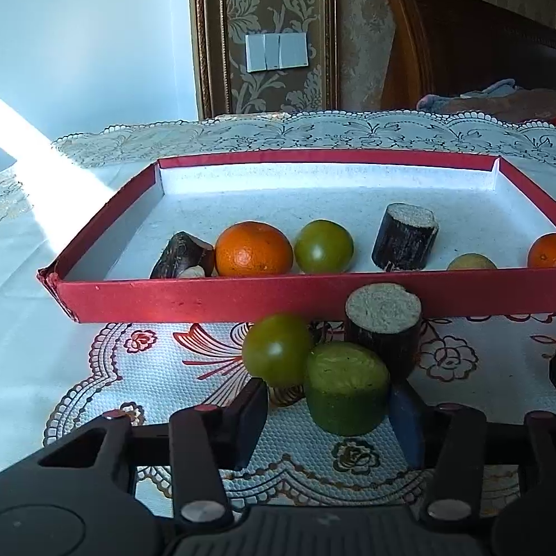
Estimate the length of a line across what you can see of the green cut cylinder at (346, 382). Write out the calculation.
Actual span ~ 3.7 cm
Endpoints: (342, 436), (350, 343)
Span in pixels = sqrt((350 - 342)**2 + (436 - 343)**2) = 93 px
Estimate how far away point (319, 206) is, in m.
0.328
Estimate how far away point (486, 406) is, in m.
0.168
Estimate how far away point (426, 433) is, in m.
0.099
